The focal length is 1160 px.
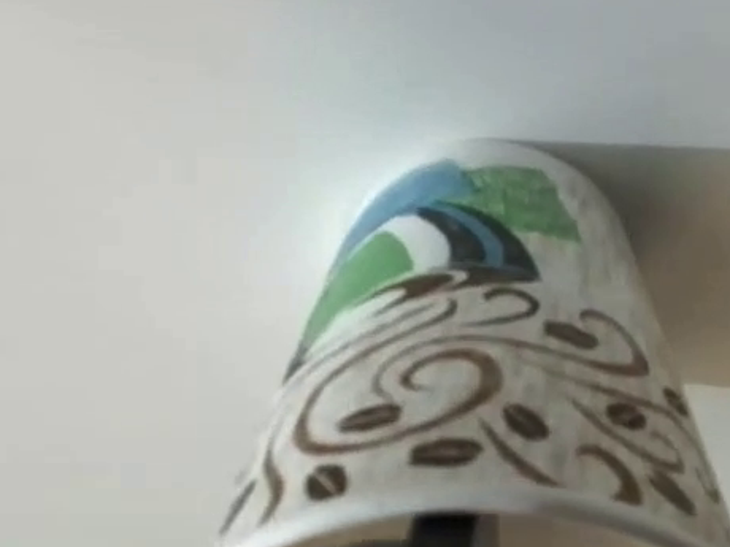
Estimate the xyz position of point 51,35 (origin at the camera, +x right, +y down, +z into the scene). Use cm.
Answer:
(-5.4, -4.2, 22.4)

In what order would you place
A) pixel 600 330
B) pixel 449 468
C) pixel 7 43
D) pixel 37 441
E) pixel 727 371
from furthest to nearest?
pixel 37 441 → pixel 727 371 → pixel 7 43 → pixel 600 330 → pixel 449 468

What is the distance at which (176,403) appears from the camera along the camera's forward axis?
27.6 centimetres

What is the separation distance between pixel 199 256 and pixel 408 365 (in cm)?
10.5

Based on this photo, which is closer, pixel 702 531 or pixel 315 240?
pixel 702 531

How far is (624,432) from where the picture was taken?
14.2 cm

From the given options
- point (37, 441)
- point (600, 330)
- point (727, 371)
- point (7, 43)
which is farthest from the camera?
point (37, 441)

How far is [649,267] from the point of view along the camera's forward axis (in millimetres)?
242

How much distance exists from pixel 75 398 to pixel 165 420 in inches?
0.78

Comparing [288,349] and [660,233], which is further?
[288,349]

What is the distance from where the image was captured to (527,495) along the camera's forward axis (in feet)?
0.418

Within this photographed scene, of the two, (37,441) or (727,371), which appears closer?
(727,371)

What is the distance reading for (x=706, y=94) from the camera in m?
0.216

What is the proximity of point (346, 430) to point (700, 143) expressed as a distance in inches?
4.43

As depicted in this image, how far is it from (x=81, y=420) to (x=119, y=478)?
0.019m

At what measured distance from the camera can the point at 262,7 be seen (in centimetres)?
21.6

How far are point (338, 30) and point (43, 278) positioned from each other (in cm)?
8.6

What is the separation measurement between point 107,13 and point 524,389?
11.5cm

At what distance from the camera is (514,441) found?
0.136 meters

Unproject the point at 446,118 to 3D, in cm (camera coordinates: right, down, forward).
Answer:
(1.6, -2.9, 22.5)

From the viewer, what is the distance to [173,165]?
0.781 feet

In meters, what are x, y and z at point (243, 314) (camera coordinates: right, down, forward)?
(-0.025, 0.009, 0.259)

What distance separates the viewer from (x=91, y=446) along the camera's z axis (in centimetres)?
28.7
